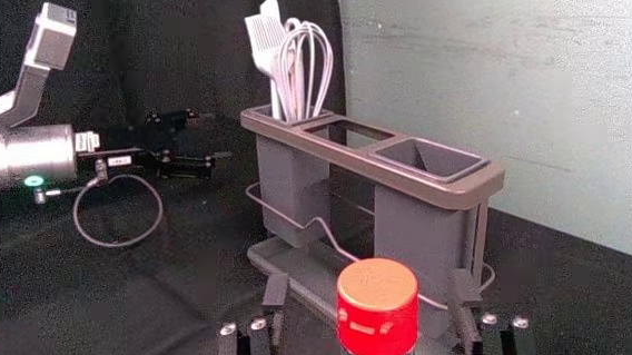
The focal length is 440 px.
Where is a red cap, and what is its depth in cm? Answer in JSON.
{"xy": [378, 303], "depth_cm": 14.1}
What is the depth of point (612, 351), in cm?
33.9
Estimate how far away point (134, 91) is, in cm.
86.9
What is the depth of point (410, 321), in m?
0.145
